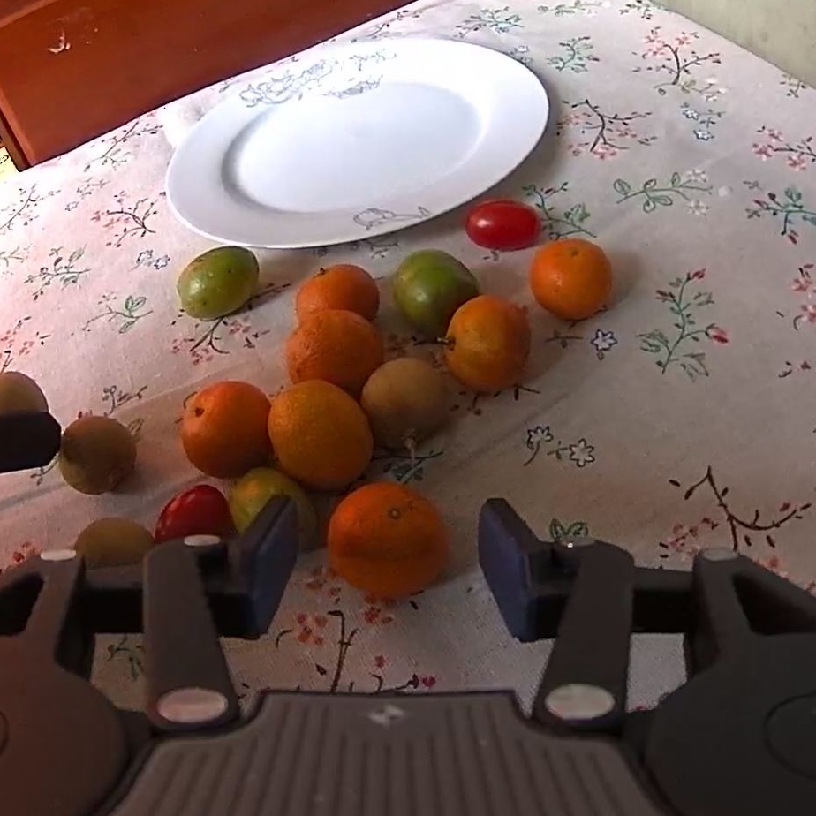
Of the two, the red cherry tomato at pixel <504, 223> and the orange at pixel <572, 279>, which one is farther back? the red cherry tomato
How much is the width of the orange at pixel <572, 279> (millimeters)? ~30 millimeters
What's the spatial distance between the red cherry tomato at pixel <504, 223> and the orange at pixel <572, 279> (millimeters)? ~47 millimeters
